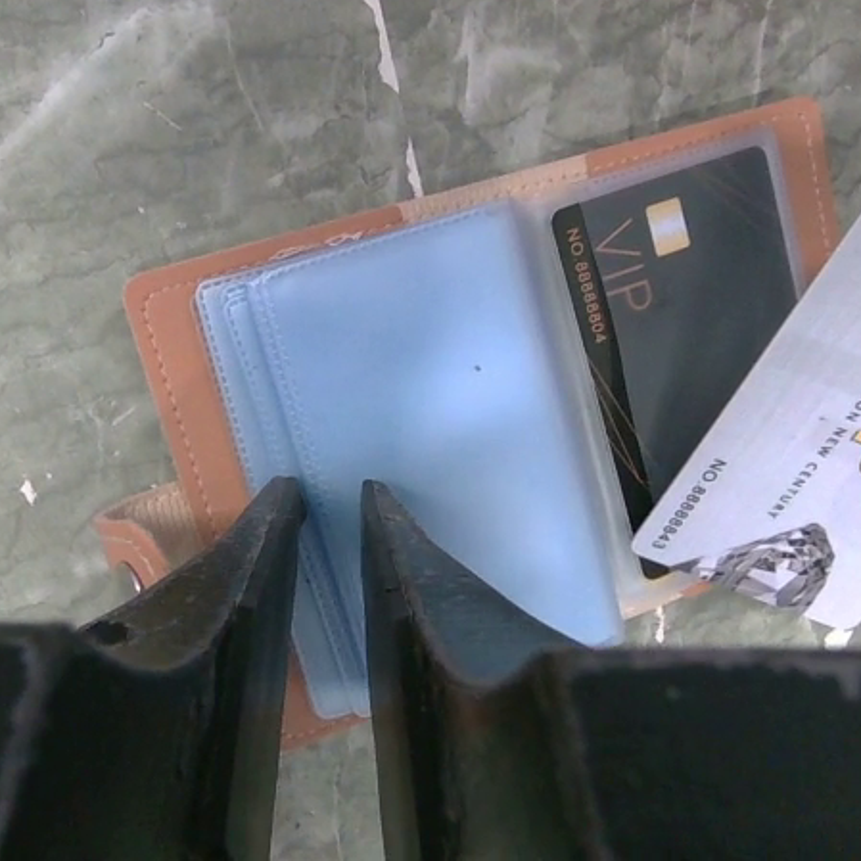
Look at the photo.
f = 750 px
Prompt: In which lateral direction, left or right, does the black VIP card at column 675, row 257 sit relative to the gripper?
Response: For the black VIP card at column 675, row 257, it's right.

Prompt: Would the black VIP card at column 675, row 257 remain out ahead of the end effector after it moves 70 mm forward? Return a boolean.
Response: False

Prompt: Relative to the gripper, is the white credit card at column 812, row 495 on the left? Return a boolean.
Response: False

